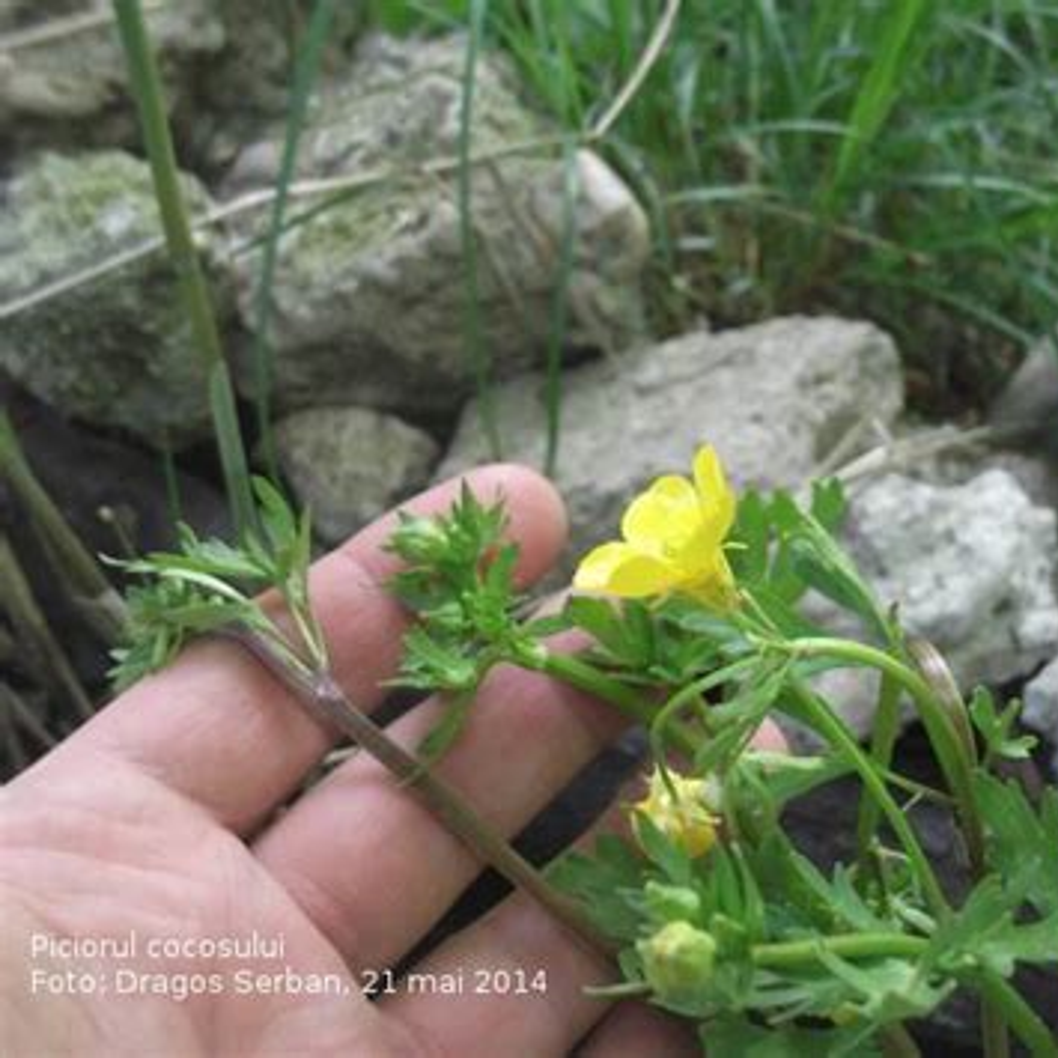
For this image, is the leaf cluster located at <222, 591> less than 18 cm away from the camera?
no
